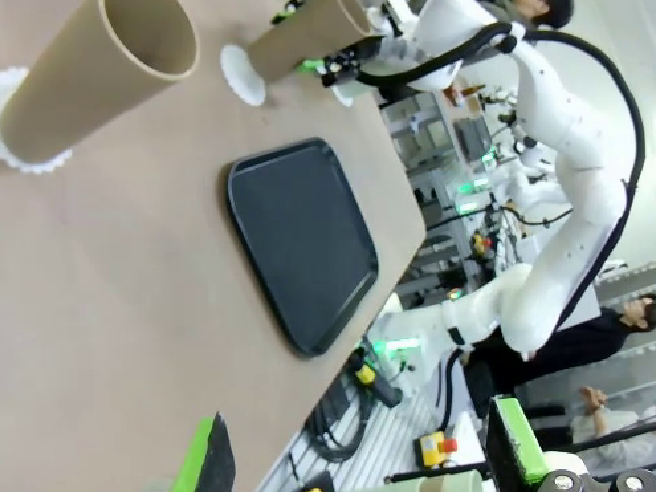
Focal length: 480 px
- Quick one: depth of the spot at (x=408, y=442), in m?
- Depth: 1.061 metres.
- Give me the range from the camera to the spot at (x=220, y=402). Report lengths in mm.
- 474 millimetres from the camera.
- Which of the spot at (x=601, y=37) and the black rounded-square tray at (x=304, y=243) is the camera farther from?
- The spot at (x=601, y=37) is more distant.
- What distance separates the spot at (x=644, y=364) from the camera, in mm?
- Approximately 3299 millimetres.
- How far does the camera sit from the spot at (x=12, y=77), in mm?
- About 345 millimetres from the camera.
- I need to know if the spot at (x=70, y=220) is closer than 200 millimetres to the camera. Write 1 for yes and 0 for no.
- 0
